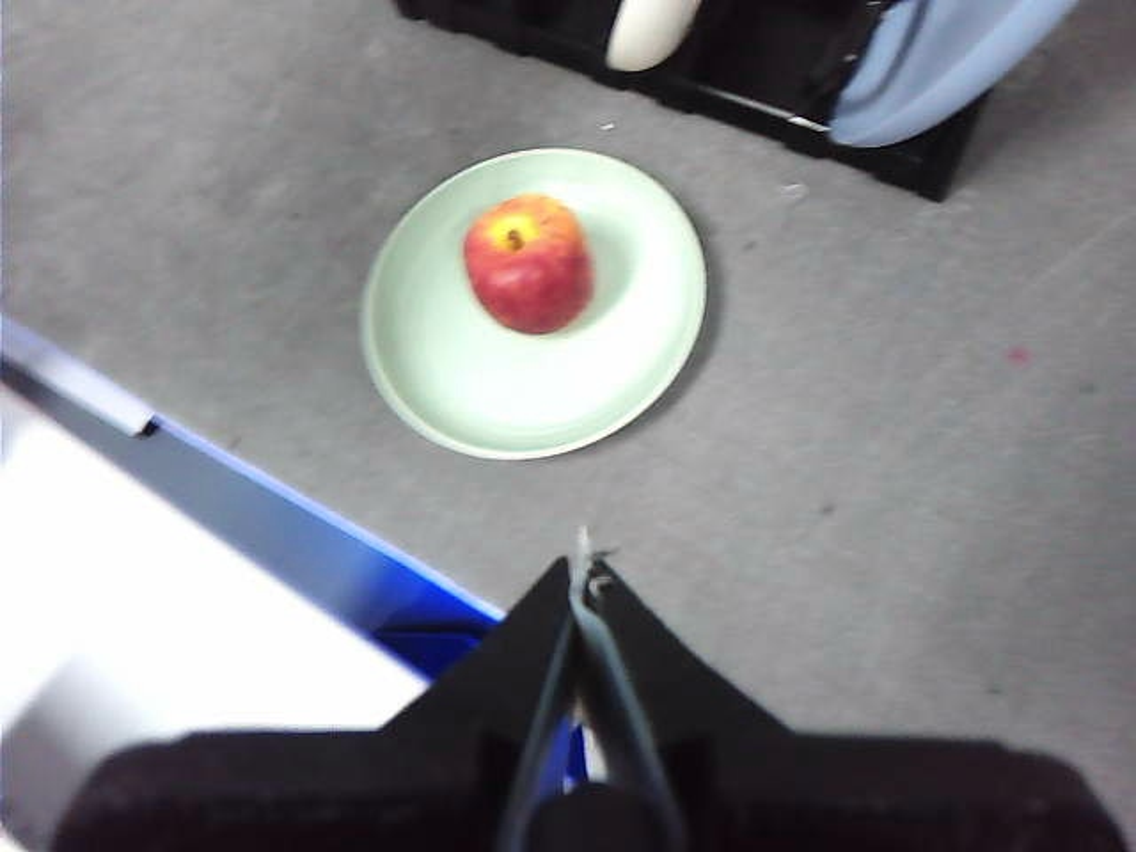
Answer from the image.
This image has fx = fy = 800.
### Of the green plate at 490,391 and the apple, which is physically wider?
the green plate

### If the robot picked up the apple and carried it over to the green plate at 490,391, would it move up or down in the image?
down

